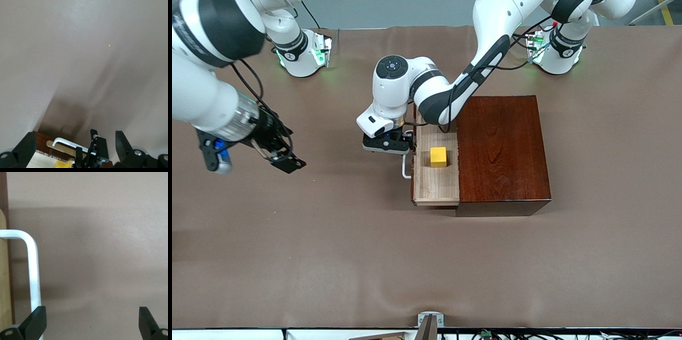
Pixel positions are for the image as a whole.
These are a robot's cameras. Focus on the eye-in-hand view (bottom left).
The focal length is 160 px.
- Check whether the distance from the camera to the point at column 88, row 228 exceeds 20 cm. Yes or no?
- Yes
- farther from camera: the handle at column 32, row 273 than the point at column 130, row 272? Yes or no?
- No
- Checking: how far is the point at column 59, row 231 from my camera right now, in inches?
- Roughly 12.1 in
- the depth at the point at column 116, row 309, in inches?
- Roughly 11.9 in
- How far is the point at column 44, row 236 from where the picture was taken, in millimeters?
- Roughly 307 mm
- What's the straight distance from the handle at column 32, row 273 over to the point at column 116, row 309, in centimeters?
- Roughly 20.3 cm
